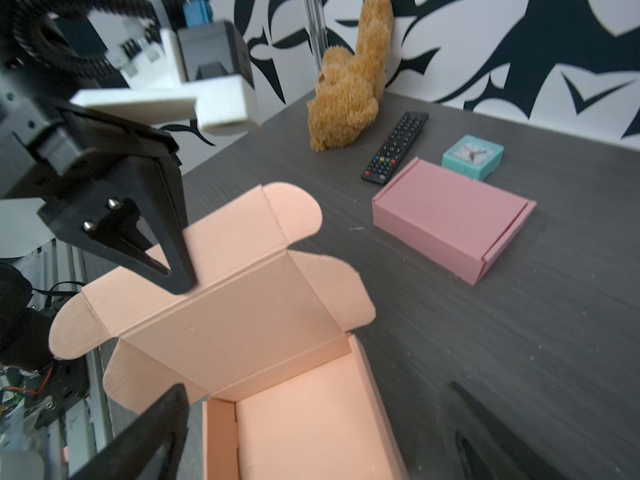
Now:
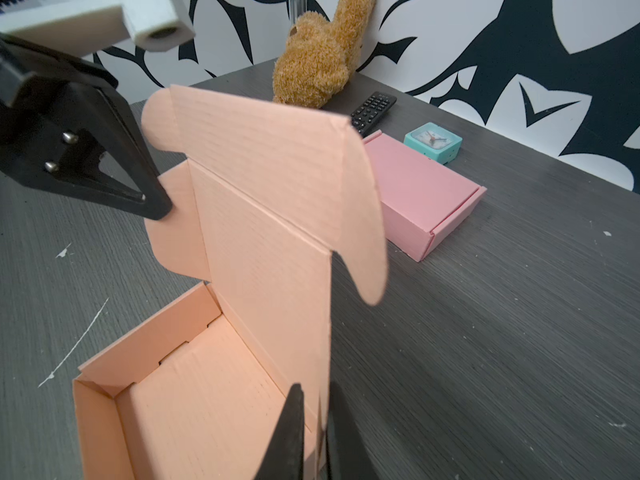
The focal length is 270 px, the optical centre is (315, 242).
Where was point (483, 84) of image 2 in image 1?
[519, 80]
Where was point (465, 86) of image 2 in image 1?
[500, 85]
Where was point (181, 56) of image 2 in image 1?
hidden
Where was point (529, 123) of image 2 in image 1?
[579, 111]
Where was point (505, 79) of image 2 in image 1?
[543, 71]
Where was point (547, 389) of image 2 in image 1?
[629, 407]
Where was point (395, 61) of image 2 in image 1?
[422, 72]
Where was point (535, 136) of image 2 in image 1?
[589, 122]
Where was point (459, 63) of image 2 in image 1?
[491, 63]
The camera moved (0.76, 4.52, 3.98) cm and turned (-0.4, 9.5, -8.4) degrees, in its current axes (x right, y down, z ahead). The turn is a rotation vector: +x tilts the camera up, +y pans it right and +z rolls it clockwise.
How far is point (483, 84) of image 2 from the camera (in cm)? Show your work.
Same point in image 1: (519, 80)
Lens distortion: small, but non-square pixels can throw off triangulation
Depth by eye ≈ 47.0 cm
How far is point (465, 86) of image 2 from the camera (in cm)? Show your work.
Same point in image 1: (500, 85)
Lens distortion: small, but non-square pixels can throw off triangulation
Depth by eye ≈ 49.1 cm
